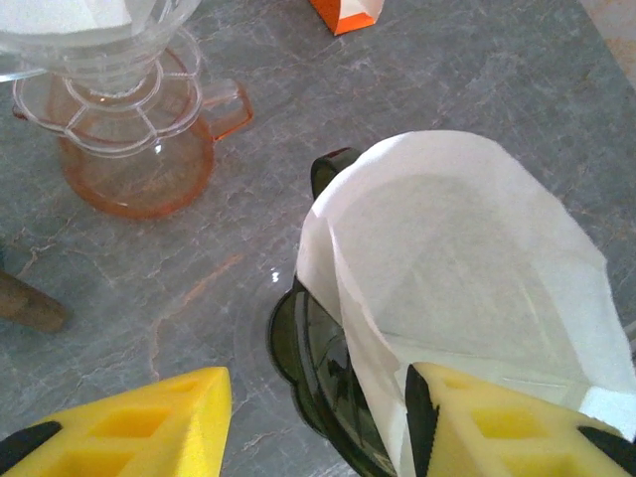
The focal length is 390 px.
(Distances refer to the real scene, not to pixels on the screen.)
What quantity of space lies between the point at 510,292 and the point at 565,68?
1.500 ft

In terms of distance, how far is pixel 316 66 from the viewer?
1.192 ft

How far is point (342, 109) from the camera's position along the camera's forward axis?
0.36m

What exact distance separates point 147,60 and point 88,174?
5.92 inches

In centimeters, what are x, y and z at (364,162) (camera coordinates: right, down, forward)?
(1.5, -2.2, 11.1)

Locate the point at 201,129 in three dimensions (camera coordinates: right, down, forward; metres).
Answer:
(-0.083, -0.081, 0.288)

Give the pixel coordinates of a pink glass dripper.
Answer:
[134, 165]

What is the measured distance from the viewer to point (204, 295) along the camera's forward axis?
281mm

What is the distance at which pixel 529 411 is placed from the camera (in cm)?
6.8

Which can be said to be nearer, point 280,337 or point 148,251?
point 280,337

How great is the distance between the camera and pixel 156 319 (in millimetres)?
268

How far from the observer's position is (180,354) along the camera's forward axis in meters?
0.27

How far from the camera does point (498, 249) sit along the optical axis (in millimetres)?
134

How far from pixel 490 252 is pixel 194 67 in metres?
0.19

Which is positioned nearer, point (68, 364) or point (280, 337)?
point (280, 337)

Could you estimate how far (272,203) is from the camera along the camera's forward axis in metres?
0.31

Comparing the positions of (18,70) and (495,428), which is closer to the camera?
(495,428)

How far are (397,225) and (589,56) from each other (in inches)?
20.26
